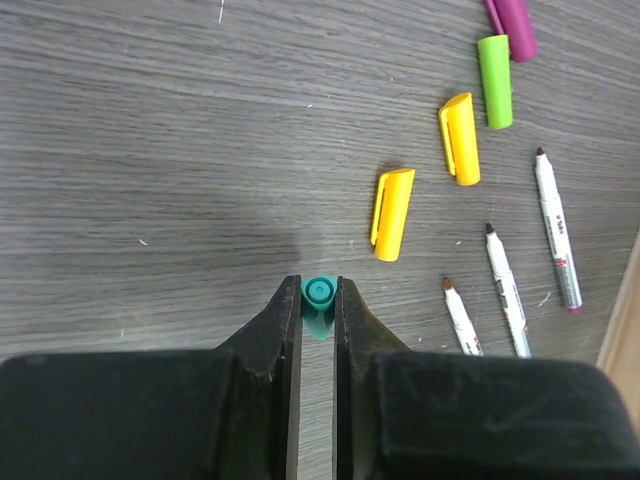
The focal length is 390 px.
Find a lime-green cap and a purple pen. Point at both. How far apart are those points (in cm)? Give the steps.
Lime-green cap: pixel (492, 47), depth ≈ 17.0 cm
Purple pen: pixel (510, 14), depth ≈ 16.9 cm
Offset in the image plane ≈ 1.6 cm
Depth offset = 17.0 - 16.9 = 0.1 cm
Distance = sqrt(offset in the image plane^2 + depth offset^2) = sqrt(1.6^2 + 0.1^2) = 1.6 cm
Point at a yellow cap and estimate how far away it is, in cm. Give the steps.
Pixel: (456, 120)
Edges: (454, 97), (464, 185)
Apparent span = sqrt((464 - 454)^2 + (185 - 97)^2) = 89 px
True span ≈ 4.1 cm
Depth = focal length * true span / apparent span = 390 * 4.1 / 89 = 18.0 cm
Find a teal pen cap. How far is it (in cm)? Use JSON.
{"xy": [318, 289], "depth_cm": 12.9}
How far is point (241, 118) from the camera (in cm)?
14.2
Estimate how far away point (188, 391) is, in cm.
3.2
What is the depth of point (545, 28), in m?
0.192
